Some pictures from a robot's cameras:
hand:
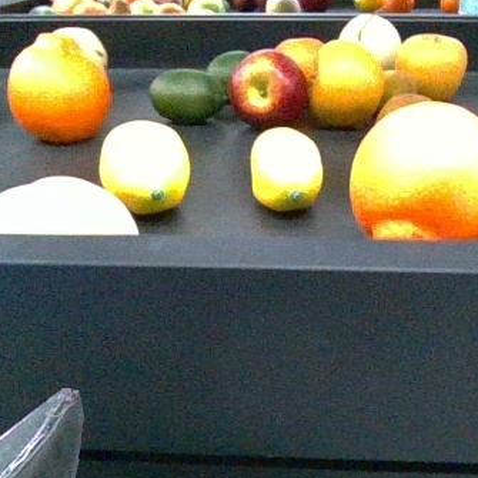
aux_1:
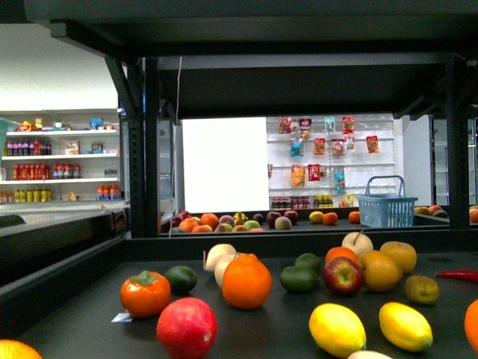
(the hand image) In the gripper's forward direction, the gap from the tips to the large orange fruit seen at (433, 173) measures 20 cm.
